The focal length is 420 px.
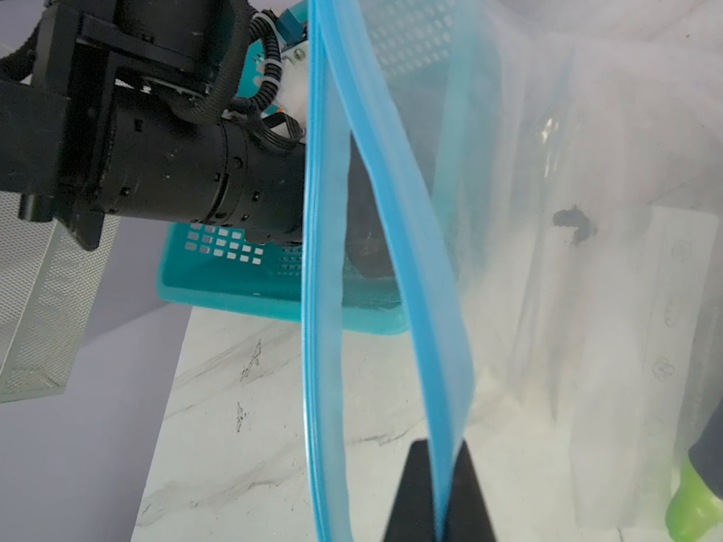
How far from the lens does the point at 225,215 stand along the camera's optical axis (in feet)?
0.761

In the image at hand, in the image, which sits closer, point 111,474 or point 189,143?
point 189,143

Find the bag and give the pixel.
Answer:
(587, 133)

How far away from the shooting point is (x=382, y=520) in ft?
1.093

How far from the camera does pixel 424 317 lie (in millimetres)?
80

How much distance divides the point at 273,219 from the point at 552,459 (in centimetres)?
21.1

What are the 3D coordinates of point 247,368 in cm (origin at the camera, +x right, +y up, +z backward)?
(-12.0, -9.7, -50.4)

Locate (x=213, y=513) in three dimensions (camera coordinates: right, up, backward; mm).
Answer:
(-146, -230, -491)

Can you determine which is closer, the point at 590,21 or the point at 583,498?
the point at 583,498

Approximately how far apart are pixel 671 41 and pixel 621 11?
4.7 cm

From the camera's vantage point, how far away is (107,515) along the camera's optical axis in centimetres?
64.7

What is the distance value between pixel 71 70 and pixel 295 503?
355 millimetres

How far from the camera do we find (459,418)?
86 millimetres

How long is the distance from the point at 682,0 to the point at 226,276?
0.468 m

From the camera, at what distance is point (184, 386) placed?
59.7cm

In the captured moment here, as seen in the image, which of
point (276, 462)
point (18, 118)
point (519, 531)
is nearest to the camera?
point (18, 118)

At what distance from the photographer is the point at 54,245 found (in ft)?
1.416

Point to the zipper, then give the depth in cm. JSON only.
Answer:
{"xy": [394, 222], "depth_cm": 7.0}

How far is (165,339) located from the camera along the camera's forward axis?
66.7 centimetres
